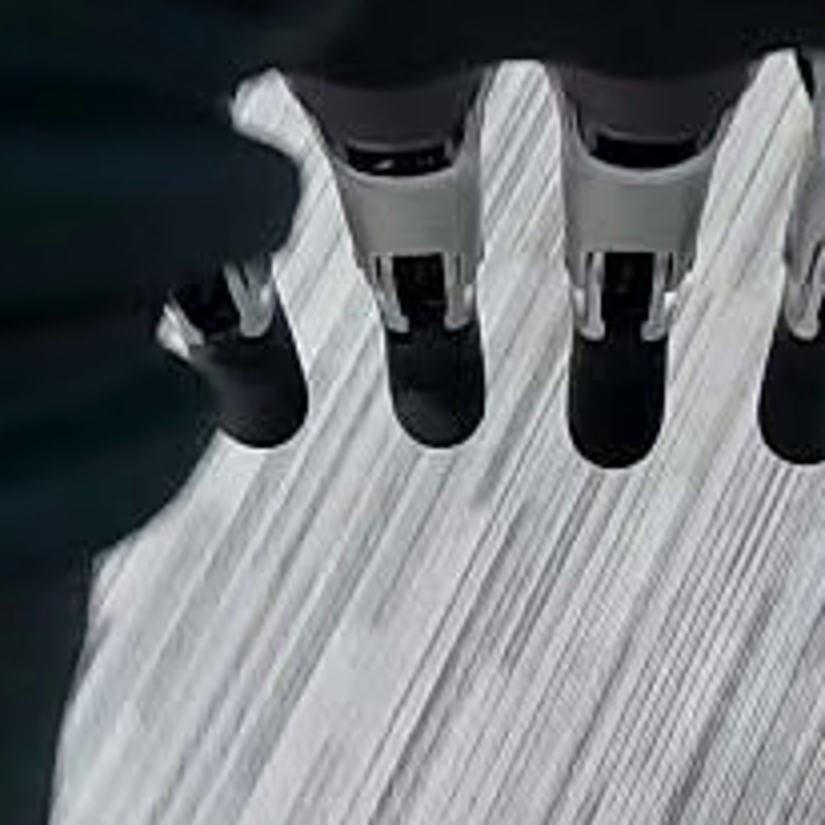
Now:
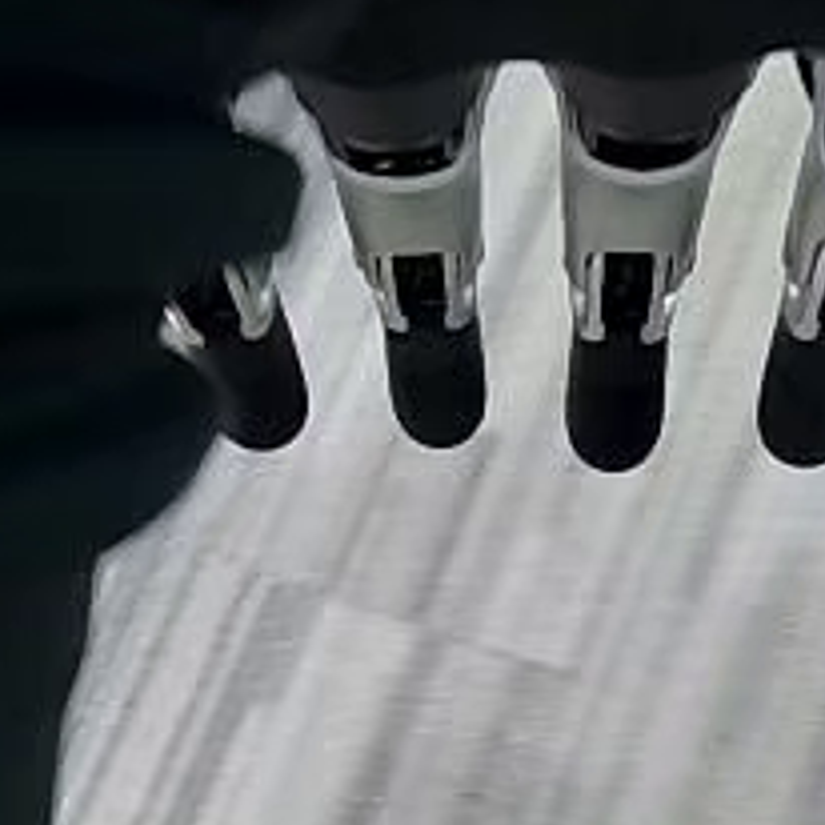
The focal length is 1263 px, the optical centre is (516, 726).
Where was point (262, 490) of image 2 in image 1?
out of view
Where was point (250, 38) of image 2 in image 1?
on the gripper
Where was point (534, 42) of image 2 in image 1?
on the gripper
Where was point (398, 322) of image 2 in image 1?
on the gripper
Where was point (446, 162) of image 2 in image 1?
on the gripper
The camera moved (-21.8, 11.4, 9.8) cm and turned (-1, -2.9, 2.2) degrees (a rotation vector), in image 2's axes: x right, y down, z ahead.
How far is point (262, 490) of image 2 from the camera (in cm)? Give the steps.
Same point in image 1: out of view, so can't triangulate
Depth ≈ 92.5 cm
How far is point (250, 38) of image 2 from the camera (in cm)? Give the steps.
Same point in image 1: it moves with the camera, so can't triangulate
Depth ≈ 6.2 cm
